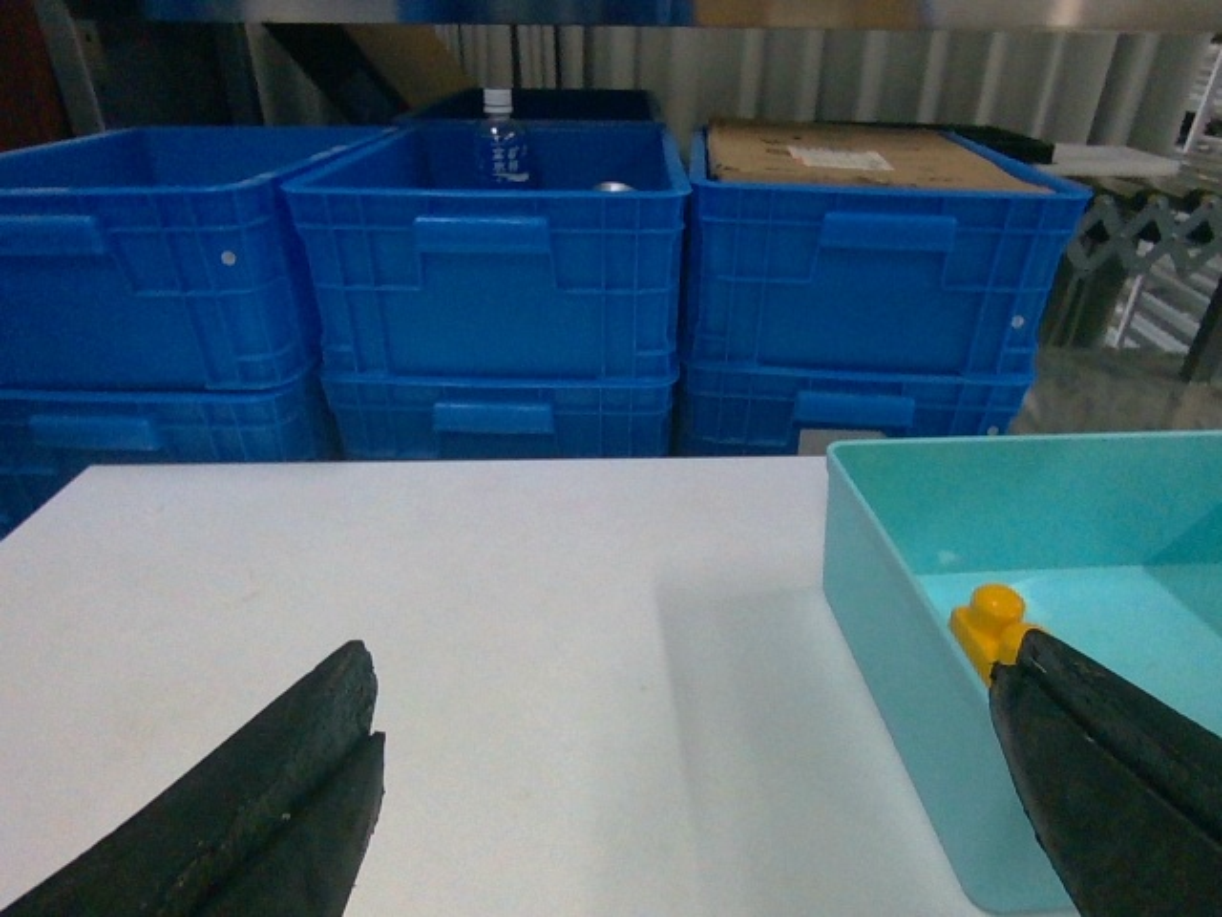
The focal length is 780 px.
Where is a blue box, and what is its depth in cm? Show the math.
Position in the image: (443, 276)
Edges: (307, 248), (680, 252)
Size in pixels = sqrt((680 - 307)^2 + (252 - 248)^2) = 373 px
Actual size: about 29.2 cm
Distance = focal length * actual size / size in pixels = 780 * 29.2 / 373 = 61.1 cm
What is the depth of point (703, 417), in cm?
72.8
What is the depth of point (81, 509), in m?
0.578
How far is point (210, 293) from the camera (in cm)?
58.1
